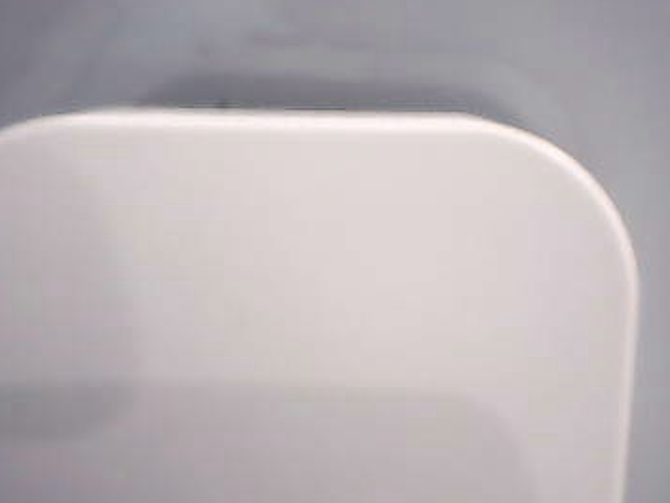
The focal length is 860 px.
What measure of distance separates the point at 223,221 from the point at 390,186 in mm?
15

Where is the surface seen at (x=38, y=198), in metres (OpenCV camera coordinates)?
(-0.026, -0.005, 0.078)

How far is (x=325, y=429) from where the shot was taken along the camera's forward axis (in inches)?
3.15

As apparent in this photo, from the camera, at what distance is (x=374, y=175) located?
78 millimetres

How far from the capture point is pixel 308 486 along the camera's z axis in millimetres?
80

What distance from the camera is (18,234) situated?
0.257 feet

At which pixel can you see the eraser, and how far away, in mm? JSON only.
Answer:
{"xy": [274, 447], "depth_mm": 80}

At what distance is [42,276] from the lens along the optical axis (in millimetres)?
79

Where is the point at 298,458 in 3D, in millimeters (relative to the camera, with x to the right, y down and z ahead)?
(-3, 19, 80)

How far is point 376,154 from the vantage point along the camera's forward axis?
78mm

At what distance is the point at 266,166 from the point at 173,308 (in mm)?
16

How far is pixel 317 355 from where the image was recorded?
0.080 meters

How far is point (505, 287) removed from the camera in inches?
3.13

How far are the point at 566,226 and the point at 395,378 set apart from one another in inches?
0.84

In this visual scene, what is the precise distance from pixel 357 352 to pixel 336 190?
0.015 metres
